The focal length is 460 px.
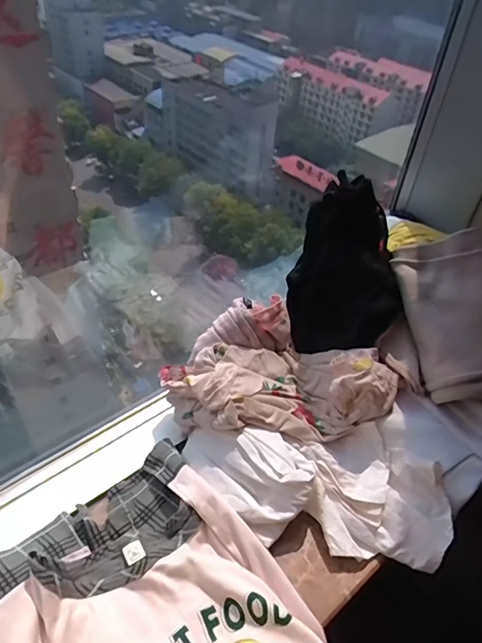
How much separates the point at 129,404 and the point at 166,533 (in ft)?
0.67

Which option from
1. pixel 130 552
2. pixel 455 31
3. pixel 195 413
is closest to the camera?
pixel 130 552

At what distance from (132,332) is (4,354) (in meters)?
0.22

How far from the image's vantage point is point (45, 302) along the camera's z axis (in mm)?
827

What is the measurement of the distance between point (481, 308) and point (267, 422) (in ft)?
1.05

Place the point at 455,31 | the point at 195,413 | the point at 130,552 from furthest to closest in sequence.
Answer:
the point at 455,31 > the point at 195,413 > the point at 130,552

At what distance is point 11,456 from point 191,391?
27.1 cm

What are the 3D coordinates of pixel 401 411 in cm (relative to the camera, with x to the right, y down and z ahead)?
(22.0, 12.3, 63.6)

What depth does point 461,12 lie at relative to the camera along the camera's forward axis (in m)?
0.68

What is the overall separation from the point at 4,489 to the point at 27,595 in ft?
0.55

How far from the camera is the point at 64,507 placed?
60.8 centimetres

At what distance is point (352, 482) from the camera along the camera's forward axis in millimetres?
615

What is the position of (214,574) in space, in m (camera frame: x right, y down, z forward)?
(-0.030, 0.286, 0.524)

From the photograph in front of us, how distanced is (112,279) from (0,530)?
43.8 centimetres

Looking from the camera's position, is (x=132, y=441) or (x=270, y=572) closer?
(x=270, y=572)

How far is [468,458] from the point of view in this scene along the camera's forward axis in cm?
59.9

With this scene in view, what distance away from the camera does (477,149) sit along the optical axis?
2.373 feet

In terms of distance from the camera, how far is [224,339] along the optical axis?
659 millimetres

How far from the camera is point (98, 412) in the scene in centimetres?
69.9

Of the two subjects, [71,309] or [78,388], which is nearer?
[78,388]

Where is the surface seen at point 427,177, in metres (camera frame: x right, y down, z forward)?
(0.330, -0.255, 0.821)

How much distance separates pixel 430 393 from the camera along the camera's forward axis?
640mm

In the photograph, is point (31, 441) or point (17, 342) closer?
point (31, 441)
